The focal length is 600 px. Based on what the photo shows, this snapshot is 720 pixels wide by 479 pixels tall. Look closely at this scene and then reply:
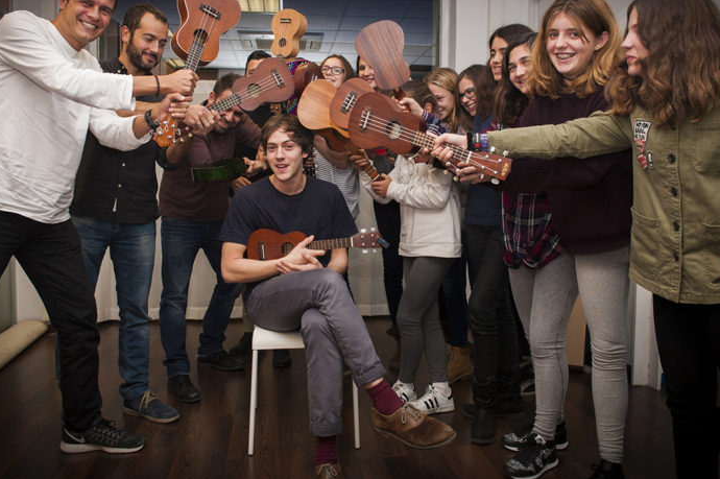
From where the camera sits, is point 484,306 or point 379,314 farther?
point 379,314

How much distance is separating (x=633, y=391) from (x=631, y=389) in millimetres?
34

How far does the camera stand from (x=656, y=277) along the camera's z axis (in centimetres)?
163

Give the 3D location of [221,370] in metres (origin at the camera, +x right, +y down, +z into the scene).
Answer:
(-0.76, 0.72, 3.34)

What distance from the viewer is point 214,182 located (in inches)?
118

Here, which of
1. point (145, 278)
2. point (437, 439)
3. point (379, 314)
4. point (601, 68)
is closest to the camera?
point (601, 68)

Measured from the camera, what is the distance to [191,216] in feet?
9.59

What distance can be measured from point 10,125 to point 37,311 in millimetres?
2469

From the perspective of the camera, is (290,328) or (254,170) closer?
(290,328)

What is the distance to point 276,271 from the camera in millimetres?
2336

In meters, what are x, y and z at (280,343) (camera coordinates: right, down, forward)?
(-0.31, 0.40, 2.32)

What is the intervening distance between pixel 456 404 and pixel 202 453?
1.18 metres

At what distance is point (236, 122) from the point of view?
2.98m

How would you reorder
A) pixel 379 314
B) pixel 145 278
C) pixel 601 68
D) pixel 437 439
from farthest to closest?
pixel 379 314 → pixel 145 278 → pixel 437 439 → pixel 601 68

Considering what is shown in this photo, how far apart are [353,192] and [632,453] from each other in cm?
177

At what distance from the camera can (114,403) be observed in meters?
2.85

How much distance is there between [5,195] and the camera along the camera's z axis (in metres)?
1.97

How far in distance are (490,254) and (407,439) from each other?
829 millimetres

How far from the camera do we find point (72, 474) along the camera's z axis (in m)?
2.18

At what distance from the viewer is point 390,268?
133 inches

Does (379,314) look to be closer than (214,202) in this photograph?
No

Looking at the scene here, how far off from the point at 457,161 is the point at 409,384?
4.17 feet

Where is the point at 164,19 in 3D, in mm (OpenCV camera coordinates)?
(-847, -954, 2593)
